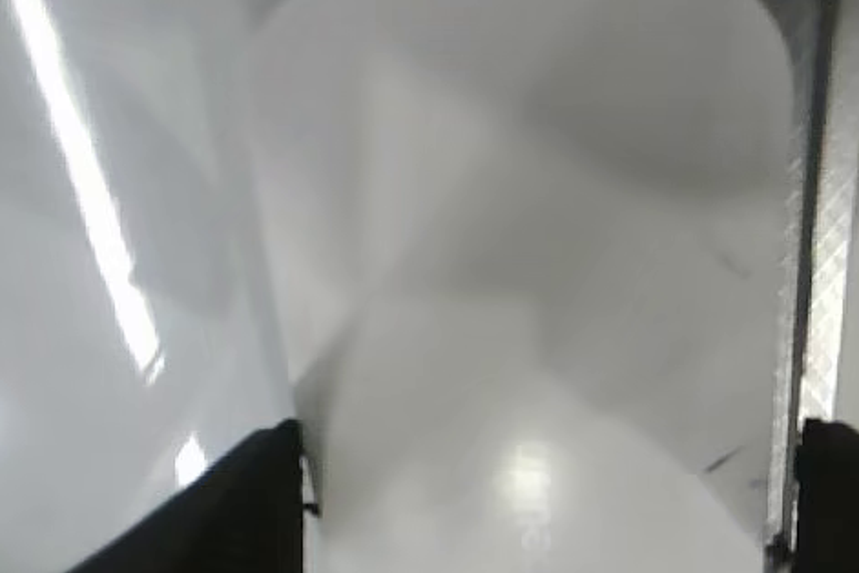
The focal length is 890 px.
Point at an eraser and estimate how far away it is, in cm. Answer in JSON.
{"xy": [531, 309], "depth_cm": 10.8}
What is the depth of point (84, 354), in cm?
16.6
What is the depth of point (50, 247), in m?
0.155
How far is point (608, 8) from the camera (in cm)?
9.2
